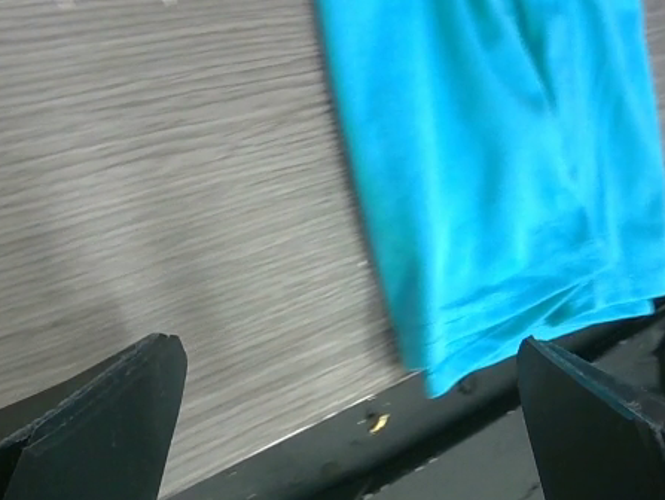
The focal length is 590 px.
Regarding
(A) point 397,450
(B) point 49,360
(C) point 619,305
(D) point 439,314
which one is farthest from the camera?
(C) point 619,305

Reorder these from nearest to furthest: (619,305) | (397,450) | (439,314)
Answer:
(439,314) → (397,450) → (619,305)

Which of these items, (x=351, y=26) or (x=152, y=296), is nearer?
(x=152, y=296)

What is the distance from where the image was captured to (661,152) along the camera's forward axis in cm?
33.0

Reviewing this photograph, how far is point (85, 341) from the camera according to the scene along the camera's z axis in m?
0.200

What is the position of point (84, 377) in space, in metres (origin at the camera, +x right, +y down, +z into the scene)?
(-0.048, 0.025, 0.113)

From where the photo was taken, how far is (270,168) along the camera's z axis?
0.233 meters

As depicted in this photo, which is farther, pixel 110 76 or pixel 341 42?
pixel 341 42

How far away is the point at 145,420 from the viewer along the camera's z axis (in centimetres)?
12.3

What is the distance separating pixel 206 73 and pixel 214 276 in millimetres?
75

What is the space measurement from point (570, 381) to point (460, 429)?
19.3 centimetres

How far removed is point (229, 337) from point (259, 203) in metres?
0.053

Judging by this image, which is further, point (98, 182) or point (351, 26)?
point (351, 26)

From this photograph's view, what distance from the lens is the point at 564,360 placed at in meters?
0.118

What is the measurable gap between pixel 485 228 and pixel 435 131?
0.051 metres

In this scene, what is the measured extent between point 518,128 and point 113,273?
0.185 m

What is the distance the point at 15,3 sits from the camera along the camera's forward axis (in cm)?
19.3

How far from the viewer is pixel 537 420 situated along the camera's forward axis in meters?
0.131

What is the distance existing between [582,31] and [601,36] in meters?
0.011

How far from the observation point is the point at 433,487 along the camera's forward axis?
0.889 ft

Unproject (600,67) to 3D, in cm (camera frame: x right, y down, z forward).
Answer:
(14.4, -9.8, 31.1)

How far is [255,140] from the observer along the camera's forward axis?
23.0cm

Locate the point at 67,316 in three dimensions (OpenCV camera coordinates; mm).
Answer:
(-88, 22, 198)
